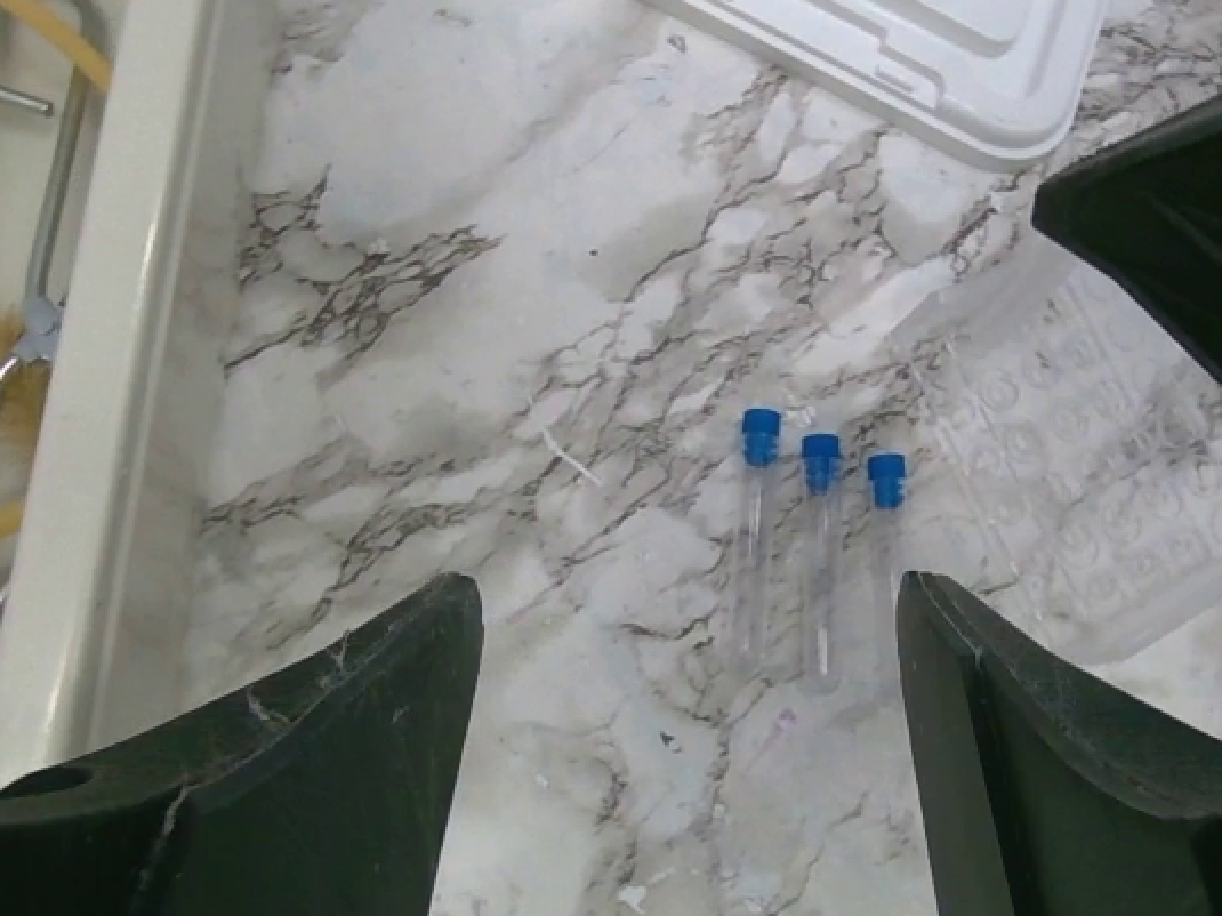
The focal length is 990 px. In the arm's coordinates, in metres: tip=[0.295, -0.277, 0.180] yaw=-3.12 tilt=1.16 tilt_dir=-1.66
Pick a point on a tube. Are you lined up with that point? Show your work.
Tube: pixel (816, 446)
Where the gripper would land if lowered straight down: (585, 674)
Error right in the image ≈ 0.072 m
Error up in the image ≈ 0.074 m
Image right, in the arm's axes = (cos(yaw), sin(yaw)) = (cos(-3.12), sin(-3.12)) = (-1.000, -0.022)
Image up, in the arm's axes = (-sin(yaw), cos(yaw)) = (0.022, -1.000)
Move = error right × image right + error up × image up = 0.072 × (-1.000, -0.022) + 0.074 × (0.022, -1.000) = (-0.070, -0.076) m
Goal = tip + move = (0.295, -0.277) + (-0.070, -0.076) = (0.225, -0.353) m
Distance to move = √((-0.070)² + (-0.076)²) = 0.103 m
Lined up (within 0.02 m)? 0.103 ≥ 0.02, so no
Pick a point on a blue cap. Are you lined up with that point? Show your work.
Blue cap: pixel (764, 419)
Where the gripper would land if lowered straight down: (585, 674)
Error right in the image ≈ 0.054 m
Error up in the image ≈ 0.082 m
Image right, in the arm's axes = (cos(yaw), sin(yaw)) = (cos(-3.12), sin(-3.12)) = (-1.000, -0.022)
Image up, in the arm's axes = (-sin(yaw), cos(yaw)) = (0.022, -1.000)
Move = error right × image right + error up × image up = 0.054 × (-1.000, -0.022) + 0.082 × (0.022, -1.000) = (-0.052, -0.083) m
Goal = tip + move = (0.295, -0.277) + (-0.052, -0.083) = (0.243, -0.360) m
Distance to move = √((-0.052)² + (-0.083)²) = 0.098 m
Lined up (within 0.02 m)? 0.098 ≥ 0.02, so no
